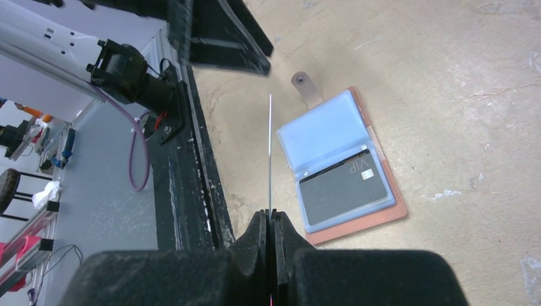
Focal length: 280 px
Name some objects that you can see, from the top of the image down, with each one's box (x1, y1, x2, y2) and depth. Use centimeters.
1. brown card holder: [305, 87, 408, 245]; 25.4 cm
2. blue tool: [51, 128, 76, 169]; 81.4 cm
3. black VIP card: [299, 150, 387, 225]; 27.8 cm
4. white tissue: [33, 181, 61, 210]; 75.0 cm

